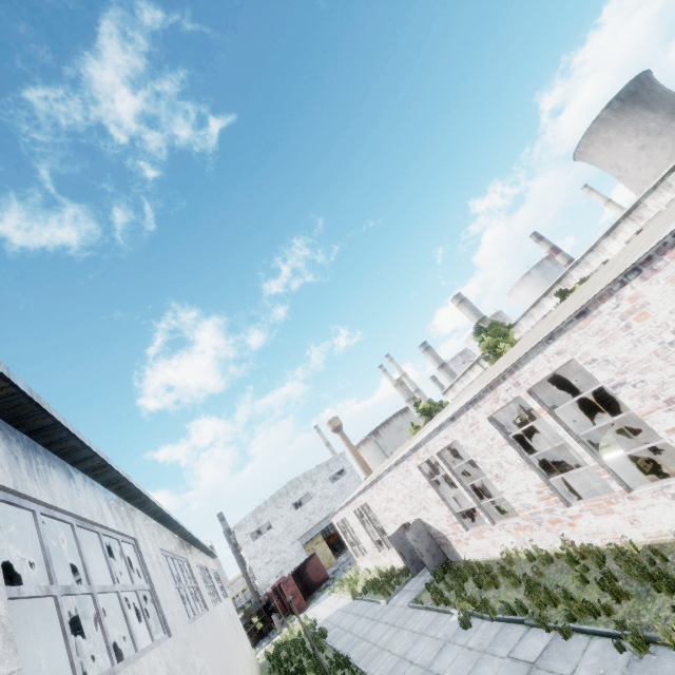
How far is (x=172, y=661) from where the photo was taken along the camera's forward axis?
618 centimetres

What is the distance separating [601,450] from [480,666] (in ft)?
20.7

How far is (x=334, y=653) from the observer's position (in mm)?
16188

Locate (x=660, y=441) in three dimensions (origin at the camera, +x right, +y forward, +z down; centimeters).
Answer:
(697, 727, 224)

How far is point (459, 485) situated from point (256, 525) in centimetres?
4026

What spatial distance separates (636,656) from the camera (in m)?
5.88

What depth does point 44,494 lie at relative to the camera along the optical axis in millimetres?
4340

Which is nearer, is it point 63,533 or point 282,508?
point 63,533

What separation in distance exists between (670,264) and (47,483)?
34.3 ft

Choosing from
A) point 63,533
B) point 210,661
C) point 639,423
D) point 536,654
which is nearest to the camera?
point 536,654

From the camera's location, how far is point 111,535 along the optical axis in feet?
20.8

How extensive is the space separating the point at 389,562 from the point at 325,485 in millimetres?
28277

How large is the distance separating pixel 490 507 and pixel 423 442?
3.92 meters

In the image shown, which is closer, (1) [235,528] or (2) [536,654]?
(2) [536,654]

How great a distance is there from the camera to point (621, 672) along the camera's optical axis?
19.1 ft

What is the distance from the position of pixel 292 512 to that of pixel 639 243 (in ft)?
160

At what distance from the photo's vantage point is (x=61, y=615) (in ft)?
11.8

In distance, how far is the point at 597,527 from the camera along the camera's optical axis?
9156 mm

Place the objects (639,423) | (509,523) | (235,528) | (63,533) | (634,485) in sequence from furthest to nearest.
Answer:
(235,528) → (639,423) → (509,523) → (634,485) → (63,533)

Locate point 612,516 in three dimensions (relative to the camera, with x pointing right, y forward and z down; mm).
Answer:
(7072, 8688, 4602)

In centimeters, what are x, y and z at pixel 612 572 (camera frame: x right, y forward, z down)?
(626, 769, 535)

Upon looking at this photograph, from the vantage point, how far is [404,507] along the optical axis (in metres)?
18.0
